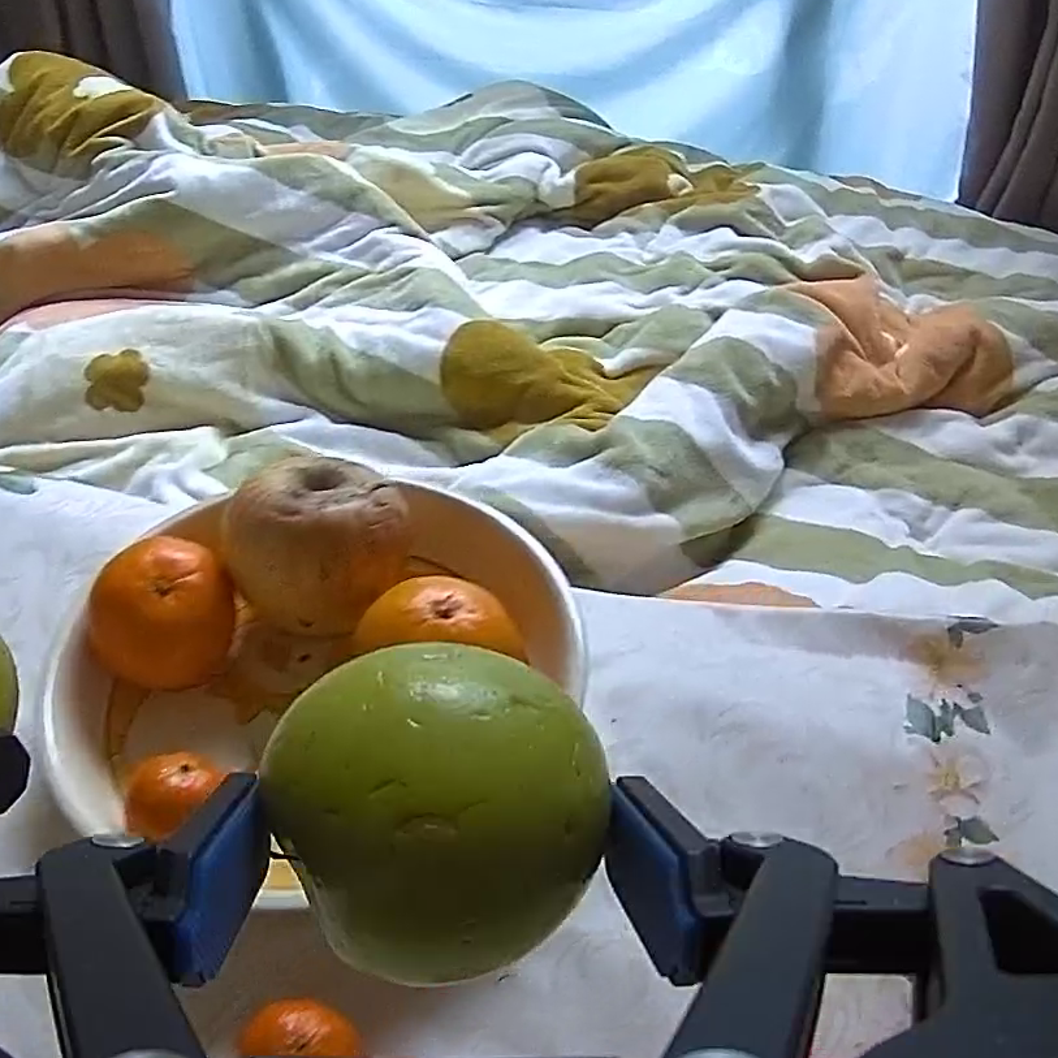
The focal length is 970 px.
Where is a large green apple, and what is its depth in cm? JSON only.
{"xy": [434, 789], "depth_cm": 11.3}
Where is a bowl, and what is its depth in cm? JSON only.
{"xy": [102, 725], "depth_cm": 34.3}
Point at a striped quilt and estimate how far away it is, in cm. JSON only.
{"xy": [745, 384], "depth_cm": 71.2}
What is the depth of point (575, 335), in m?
0.876
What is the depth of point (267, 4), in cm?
143.3
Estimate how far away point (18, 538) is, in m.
0.445
